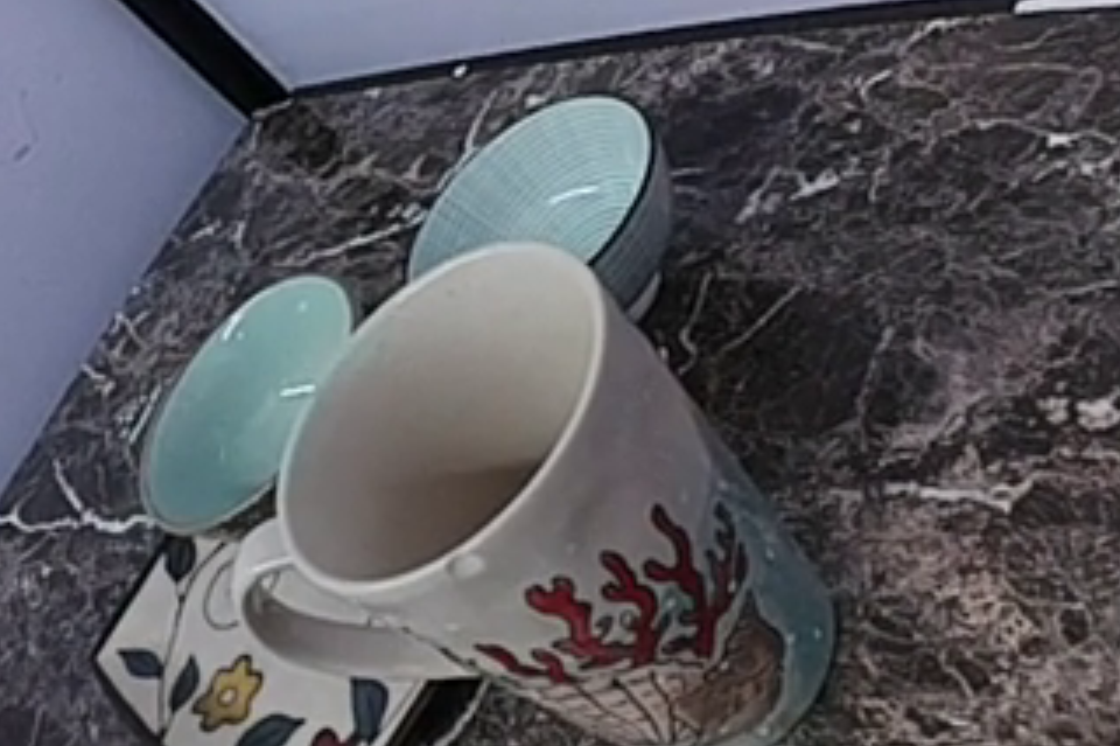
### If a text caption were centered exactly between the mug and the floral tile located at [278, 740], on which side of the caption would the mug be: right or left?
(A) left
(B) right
B

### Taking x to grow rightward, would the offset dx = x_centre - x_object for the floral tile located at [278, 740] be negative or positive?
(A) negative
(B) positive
B

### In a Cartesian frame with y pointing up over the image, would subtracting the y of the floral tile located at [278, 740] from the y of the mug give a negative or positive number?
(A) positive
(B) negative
A

